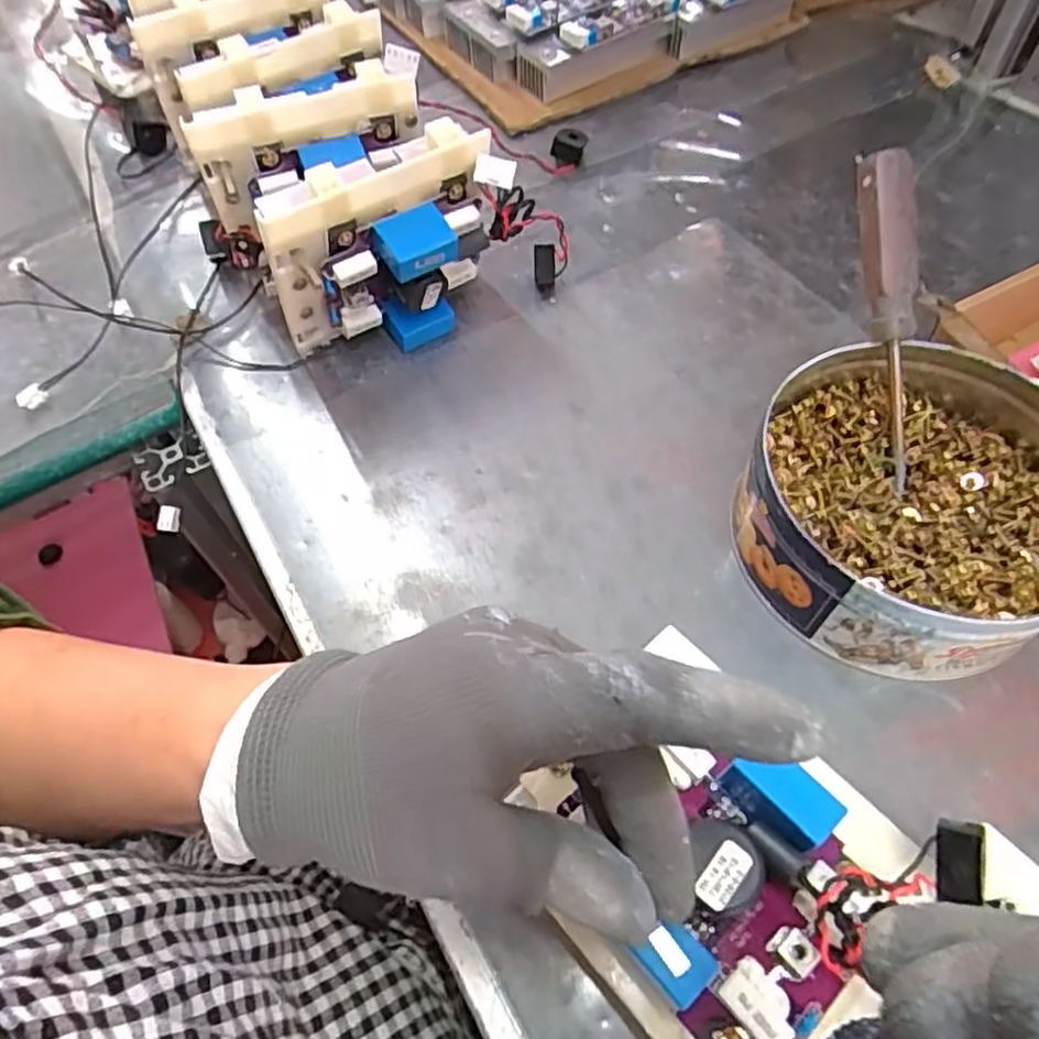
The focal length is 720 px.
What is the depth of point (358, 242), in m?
0.38
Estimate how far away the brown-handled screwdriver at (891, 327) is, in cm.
34.2
